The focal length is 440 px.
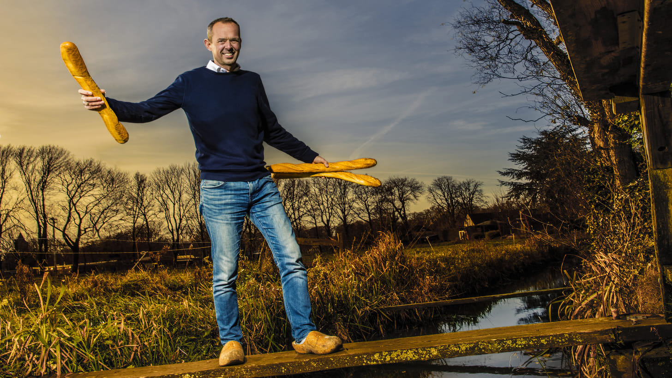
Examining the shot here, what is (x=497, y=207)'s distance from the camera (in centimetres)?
4194

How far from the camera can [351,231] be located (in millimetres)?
30078

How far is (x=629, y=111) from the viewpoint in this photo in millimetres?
3287

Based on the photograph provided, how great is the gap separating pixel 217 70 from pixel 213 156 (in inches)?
22.6

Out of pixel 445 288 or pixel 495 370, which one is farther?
pixel 445 288

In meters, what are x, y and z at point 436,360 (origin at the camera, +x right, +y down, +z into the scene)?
(1.36, 2.31, 5.89)

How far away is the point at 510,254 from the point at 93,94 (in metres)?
14.7

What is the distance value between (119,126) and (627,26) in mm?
2952

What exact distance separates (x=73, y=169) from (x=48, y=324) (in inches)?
1256

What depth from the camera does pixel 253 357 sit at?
2.94 meters

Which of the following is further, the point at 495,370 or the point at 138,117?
the point at 495,370

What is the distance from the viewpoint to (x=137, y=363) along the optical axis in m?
4.16

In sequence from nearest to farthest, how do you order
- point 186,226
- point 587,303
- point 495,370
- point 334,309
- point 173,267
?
1. point 587,303
2. point 495,370
3. point 334,309
4. point 173,267
5. point 186,226

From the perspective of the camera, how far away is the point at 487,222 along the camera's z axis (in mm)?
39312

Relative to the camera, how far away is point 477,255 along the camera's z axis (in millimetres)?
13750

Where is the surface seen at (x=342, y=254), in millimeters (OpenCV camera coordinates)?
(124, 1202, 8078)

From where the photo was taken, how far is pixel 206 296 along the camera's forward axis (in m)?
7.04

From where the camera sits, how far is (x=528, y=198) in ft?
88.0

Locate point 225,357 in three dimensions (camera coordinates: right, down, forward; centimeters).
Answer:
(-67, 102, 267)

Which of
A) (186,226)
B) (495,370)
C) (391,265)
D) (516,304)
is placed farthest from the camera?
(186,226)

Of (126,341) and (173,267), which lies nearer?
(126,341)

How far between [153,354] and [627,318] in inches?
162

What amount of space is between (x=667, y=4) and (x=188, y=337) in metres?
4.89
